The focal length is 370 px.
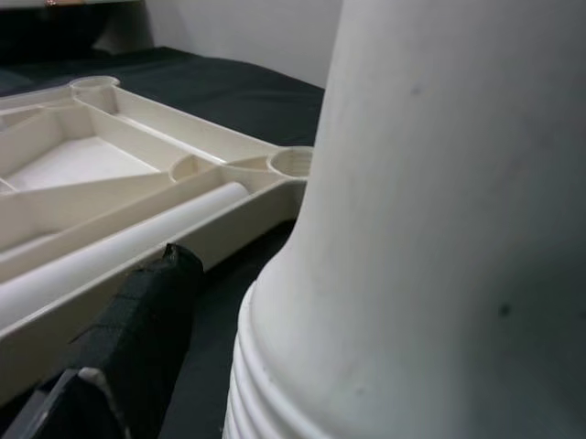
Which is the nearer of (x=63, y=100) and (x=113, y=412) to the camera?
(x=113, y=412)

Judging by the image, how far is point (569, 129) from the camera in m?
0.071

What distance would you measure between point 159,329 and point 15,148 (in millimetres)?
332

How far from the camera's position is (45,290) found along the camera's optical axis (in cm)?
16.0

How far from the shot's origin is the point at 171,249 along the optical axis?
0.097m

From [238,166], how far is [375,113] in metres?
0.212

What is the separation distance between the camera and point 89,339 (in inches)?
2.43

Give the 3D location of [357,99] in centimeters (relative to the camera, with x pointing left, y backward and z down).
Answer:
(-1.1, -6.4, -2.0)

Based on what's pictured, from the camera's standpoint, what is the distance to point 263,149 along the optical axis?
288 mm

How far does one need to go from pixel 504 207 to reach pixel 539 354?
3.0 centimetres

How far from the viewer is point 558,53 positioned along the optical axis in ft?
0.227

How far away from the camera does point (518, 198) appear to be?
0.075 meters

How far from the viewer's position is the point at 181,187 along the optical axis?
0.244 m

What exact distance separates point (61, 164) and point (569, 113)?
1.190 feet

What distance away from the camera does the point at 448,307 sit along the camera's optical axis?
6.0 centimetres

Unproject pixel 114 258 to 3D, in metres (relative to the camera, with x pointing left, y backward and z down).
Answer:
(0.086, -0.178, 0.019)

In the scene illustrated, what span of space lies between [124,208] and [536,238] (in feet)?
0.693

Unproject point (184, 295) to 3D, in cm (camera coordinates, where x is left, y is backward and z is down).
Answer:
(2.7, -9.1, 1.9)

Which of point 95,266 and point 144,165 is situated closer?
point 95,266

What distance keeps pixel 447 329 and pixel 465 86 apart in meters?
0.047

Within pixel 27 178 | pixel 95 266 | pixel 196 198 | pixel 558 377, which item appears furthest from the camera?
pixel 27 178

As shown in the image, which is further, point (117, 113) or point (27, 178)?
point (117, 113)

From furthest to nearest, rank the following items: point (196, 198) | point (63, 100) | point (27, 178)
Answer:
point (63, 100), point (27, 178), point (196, 198)
